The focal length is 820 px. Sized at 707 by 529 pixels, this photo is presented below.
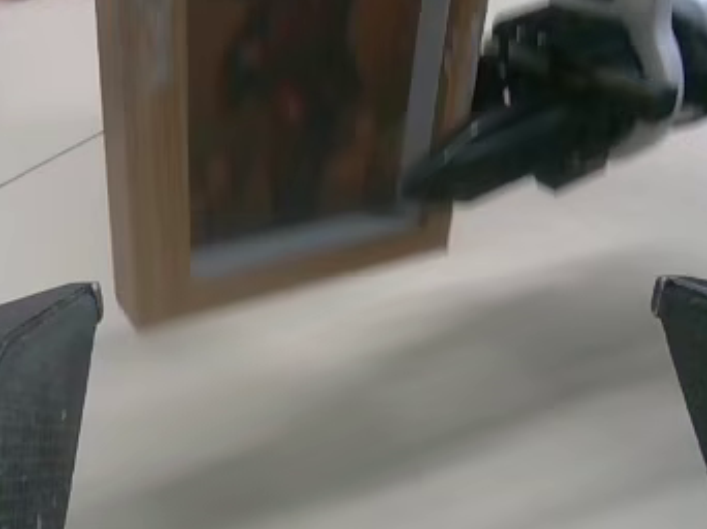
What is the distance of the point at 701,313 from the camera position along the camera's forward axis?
95mm

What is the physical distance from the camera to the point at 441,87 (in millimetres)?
278

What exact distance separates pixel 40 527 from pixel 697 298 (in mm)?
75

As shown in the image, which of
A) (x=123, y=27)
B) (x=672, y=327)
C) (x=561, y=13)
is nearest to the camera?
(x=672, y=327)

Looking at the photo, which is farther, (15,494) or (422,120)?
(422,120)

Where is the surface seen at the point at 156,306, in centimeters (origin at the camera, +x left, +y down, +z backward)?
(6.3, 1.4, -25.8)

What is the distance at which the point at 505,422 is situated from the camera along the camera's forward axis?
0.32m

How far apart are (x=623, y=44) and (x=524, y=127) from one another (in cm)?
4.6

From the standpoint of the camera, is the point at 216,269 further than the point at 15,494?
Yes

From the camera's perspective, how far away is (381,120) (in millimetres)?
277

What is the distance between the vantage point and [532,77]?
0.30 m

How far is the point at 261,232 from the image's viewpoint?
273mm

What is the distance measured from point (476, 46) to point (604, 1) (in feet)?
0.15

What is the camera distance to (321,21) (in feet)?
0.82

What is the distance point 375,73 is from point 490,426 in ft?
0.46

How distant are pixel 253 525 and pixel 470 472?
0.267ft

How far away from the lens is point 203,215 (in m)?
0.26

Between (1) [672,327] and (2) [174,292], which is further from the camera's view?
(2) [174,292]

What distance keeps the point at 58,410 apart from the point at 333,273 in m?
0.20

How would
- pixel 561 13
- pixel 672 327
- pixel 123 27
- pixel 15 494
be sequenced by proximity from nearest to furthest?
pixel 15 494 → pixel 672 327 → pixel 123 27 → pixel 561 13

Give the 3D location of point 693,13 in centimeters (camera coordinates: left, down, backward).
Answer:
(-12.6, -9.4, -31.0)

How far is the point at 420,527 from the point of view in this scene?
0.923 ft

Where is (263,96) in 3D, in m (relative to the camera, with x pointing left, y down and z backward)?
(0.028, -0.053, -0.252)
